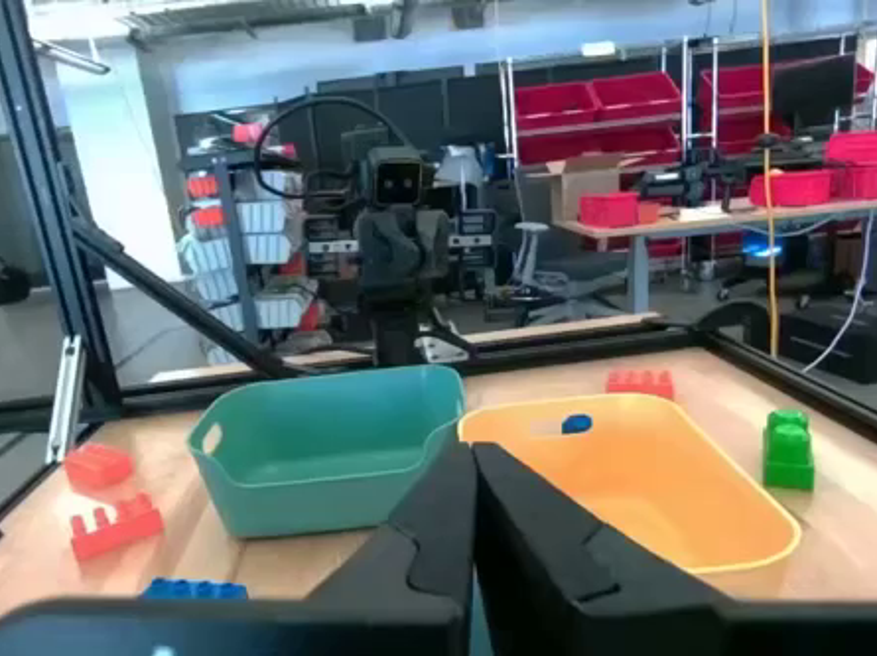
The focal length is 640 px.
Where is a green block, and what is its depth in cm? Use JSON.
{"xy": [787, 436], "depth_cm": 43.8}
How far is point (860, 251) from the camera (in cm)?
361.5
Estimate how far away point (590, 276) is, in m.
3.666
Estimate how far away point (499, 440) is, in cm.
44.1
